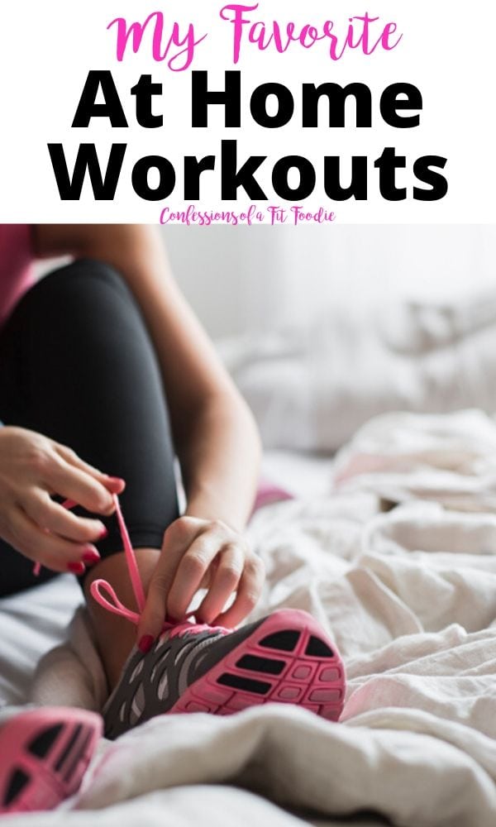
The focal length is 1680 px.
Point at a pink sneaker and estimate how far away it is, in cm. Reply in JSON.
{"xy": [221, 662], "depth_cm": 133.0}
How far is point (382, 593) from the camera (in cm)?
164.4
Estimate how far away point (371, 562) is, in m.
1.692
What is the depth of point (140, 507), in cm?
161.7
